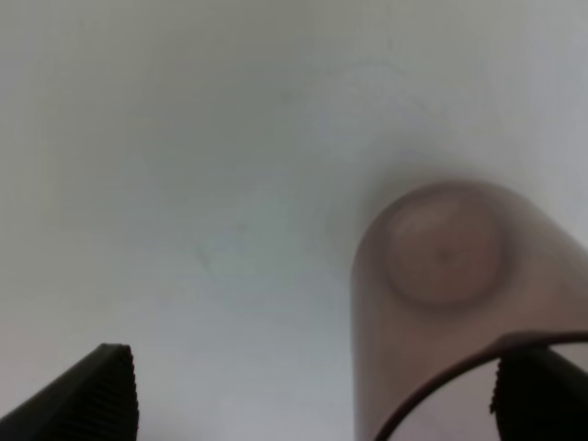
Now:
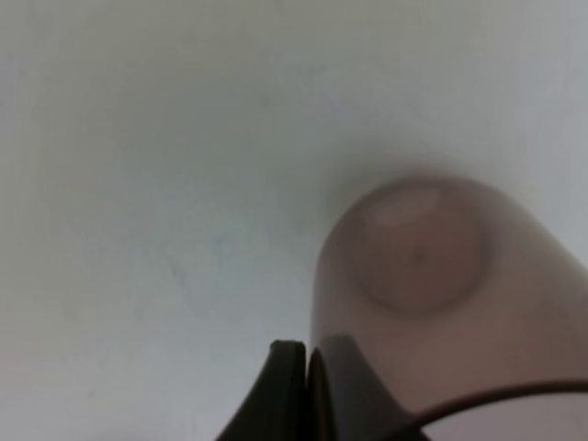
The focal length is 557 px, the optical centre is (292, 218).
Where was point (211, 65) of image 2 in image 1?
[240, 67]
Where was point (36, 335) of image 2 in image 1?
[69, 318]
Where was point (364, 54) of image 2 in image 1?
[378, 58]
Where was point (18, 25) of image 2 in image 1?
[67, 29]
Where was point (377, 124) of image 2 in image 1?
[389, 122]
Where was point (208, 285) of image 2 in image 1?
[230, 271]
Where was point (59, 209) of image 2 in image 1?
[96, 198]
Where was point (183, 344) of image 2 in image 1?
[206, 328]
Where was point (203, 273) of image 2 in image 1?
[226, 260]
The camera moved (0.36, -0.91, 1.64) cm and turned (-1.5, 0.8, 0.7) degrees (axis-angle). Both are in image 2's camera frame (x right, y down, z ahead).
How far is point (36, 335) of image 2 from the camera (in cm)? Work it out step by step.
Same point in image 1: (69, 318)
Lens distortion: small
Without the rotation = (69, 318) rotated by (1.5, -0.8, -0.7) degrees = (62, 306)
Shift in y = 306 - 335 = -29 px
Pixels from centre = 306 - 218 = 88 px
Depth = (focal length * move down - pixels from centre * move ahead) / shift = (557 * (-0.91) - 88 * 1.64) / (-29) = (-506.87 - 144.32) / (-29) = -651.19 / (-29) = 22.5 cm
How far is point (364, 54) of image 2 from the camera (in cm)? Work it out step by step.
Same point in image 1: (378, 58)
Lens distortion: small
Without the rotation = (378, 58) rotated by (1.5, -0.8, -0.7) degrees = (369, 41)
Shift in y = 41 - 54 = -13 px
Pixels from centre = 41 - 218 = -177 px
Depth = (focal length * move down - pixels from centre * move ahead) / shift = (557 * (-0.91) - (-177) * 1.64) / (-13) = (-506.87 - (-290.28)) / (-13) = -216.59 / (-13) = 16.7 cm
